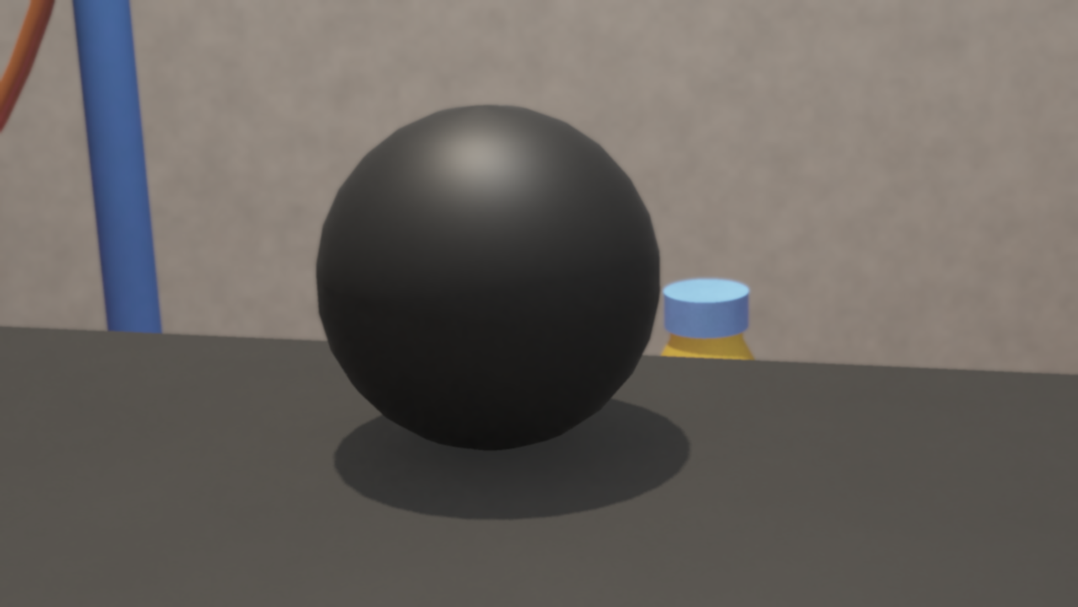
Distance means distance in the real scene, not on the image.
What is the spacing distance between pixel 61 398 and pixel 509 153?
12.9cm

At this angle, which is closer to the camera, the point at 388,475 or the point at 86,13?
the point at 388,475

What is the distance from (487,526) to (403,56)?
9.201 feet

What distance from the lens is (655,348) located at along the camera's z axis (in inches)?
125.70

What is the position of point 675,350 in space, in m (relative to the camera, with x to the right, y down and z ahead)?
(0.048, 0.017, 0.616)

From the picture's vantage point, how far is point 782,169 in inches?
121.68

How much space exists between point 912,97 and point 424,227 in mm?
2842

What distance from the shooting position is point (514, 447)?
0.330 m

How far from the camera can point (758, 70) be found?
304.4 cm

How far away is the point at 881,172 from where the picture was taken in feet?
10.124

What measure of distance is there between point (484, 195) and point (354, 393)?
0.085 metres

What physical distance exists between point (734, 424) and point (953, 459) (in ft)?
0.148

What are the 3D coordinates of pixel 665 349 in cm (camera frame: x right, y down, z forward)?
(4.5, 1.6, 62.2)

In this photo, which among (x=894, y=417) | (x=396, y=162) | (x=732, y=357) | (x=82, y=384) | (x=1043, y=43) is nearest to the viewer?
(x=396, y=162)

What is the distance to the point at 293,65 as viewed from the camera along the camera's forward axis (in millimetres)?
3073

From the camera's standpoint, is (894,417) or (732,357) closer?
(894,417)

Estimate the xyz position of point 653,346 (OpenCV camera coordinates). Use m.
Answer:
(0.211, 0.078, 3.192)

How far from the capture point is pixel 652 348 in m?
3.193

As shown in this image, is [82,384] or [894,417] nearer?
[894,417]

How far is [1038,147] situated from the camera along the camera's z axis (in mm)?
3062

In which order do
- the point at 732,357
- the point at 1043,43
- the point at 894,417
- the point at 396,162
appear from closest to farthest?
the point at 396,162 < the point at 894,417 < the point at 732,357 < the point at 1043,43

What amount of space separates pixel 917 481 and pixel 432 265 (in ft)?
0.319

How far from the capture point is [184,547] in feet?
0.989
